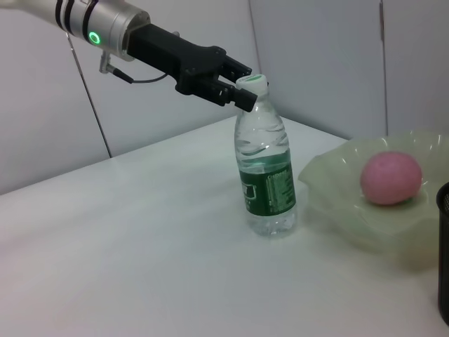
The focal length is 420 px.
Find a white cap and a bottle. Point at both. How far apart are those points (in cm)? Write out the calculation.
White cap: at (255, 83), depth ≈ 43.5 cm
Bottle: at (262, 149), depth ≈ 45.2 cm
Difference in the image plane ≈ 6.7 cm
Depth difference = 45.2 − 43.5 = 1.7 cm
Distance = √(difference in the image plane² + depth difference²) = √(6.7² + 1.7²) = 6.9 cm
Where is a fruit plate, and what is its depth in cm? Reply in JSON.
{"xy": [356, 219], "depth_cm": 40.2}
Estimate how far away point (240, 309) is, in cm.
40.2
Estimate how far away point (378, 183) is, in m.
0.48
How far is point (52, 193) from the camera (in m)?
0.75
